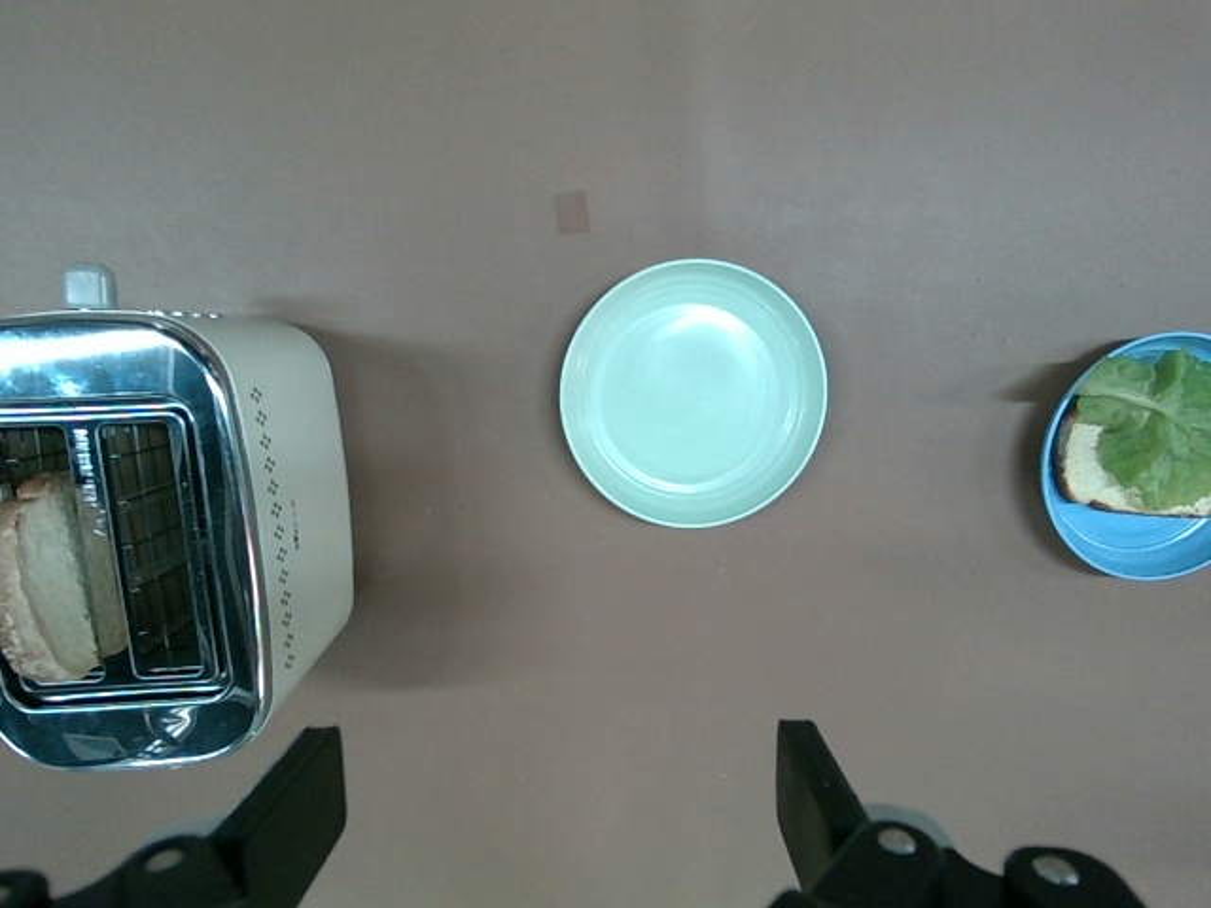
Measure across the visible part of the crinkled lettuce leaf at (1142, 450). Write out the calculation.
Real size: about 11.1 cm
Edge pixels: (1142, 362), (1142, 502)
Size in pixels = 502 - 362 = 140 px
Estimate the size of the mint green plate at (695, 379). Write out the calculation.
Real size: about 20.0 cm
Edge pixels: (693, 260), (693, 526)
Size in pixels = 526 - 260 = 266 px
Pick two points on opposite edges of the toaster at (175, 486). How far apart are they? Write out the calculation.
Real size: about 24.9 cm
Edge pixels: (175, 311), (175, 763)
Size in pixels = 763 - 311 = 452 px
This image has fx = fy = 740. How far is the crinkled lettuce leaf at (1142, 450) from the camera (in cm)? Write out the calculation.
Depth = focal length * real size / size in pixels = 740 * 11.1 / 140 = 58.7 cm
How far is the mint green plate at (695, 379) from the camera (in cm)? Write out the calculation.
Depth = focal length * real size / size in pixels = 740 * 20.0 / 266 = 55.6 cm
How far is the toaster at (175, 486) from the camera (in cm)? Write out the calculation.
Depth = focal length * real size / size in pixels = 740 * 24.9 / 452 = 40.8 cm
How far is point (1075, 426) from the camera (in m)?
0.579
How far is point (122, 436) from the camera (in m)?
0.381
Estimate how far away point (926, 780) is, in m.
0.635
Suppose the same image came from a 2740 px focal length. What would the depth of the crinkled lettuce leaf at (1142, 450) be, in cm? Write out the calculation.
Depth = focal length * real size / size in pixels = 2740 * 11.1 / 140 = 217.2 cm
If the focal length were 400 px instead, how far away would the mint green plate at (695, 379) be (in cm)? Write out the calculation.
Depth = focal length * real size / size in pixels = 400 * 20.0 / 266 = 30.1 cm
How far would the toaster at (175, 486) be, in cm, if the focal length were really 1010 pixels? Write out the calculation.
Depth = focal length * real size / size in pixels = 1010 * 24.9 / 452 = 55.6 cm
